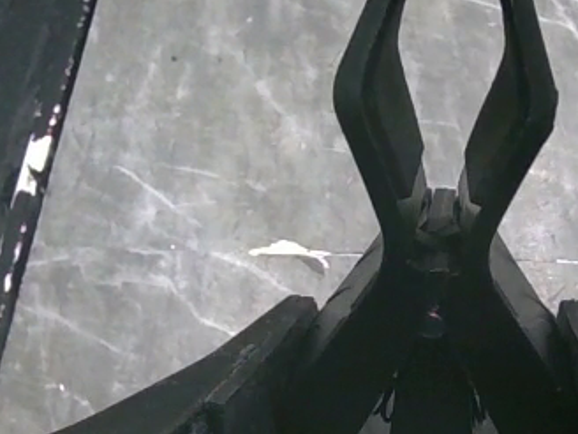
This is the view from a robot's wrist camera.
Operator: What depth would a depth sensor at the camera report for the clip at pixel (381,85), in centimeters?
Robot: 11
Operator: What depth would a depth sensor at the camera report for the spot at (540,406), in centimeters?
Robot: 11
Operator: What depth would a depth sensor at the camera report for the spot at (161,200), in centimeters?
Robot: 37
